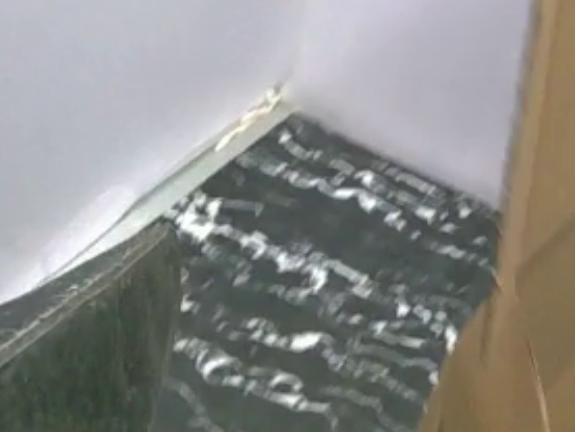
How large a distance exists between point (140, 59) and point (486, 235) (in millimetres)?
390

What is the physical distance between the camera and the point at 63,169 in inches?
25.34

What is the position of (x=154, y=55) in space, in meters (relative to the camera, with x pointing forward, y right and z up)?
(0.693, -0.109, 0.135)

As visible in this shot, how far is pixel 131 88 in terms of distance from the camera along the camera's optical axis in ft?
2.251

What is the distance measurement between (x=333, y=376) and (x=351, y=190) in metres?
0.261

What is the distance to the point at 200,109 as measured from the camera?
2.671 ft

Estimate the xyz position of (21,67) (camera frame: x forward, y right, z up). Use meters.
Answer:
(0.549, -0.170, 0.097)

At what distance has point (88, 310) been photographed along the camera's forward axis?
0.113 m

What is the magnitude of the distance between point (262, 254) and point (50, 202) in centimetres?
18.3

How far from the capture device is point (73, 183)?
0.668m

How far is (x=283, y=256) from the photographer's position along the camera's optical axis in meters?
0.739

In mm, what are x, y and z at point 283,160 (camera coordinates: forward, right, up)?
(861, -3, 58)

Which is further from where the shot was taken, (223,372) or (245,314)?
(245,314)

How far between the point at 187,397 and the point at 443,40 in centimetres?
49.2

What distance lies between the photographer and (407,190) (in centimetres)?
87.2

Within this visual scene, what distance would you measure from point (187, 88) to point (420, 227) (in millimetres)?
266

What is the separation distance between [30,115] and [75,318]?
19.71 inches

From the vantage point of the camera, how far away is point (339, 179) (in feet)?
2.813

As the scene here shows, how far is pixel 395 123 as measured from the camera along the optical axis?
3.118 ft
